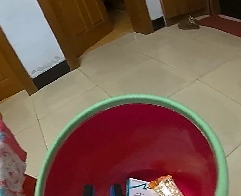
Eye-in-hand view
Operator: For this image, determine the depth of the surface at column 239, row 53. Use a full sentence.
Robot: The surface at column 239, row 53 sits 1.37 m from the camera.
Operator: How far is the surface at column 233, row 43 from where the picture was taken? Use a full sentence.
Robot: From where the picture was taken, the surface at column 233, row 43 is about 1.52 m away.
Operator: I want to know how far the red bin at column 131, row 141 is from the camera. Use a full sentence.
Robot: In this image, the depth of the red bin at column 131, row 141 is roughly 0.33 m.
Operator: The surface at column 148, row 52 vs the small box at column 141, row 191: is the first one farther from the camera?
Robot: Yes.
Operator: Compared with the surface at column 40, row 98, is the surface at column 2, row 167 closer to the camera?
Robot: Yes.
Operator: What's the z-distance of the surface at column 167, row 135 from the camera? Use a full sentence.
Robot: The distance between the lens and the surface at column 167, row 135 is 0.30 m.
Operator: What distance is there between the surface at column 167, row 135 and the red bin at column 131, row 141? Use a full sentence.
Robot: Taking depth into account, the surface at column 167, row 135 and the red bin at column 131, row 141 are 0.06 m apart.
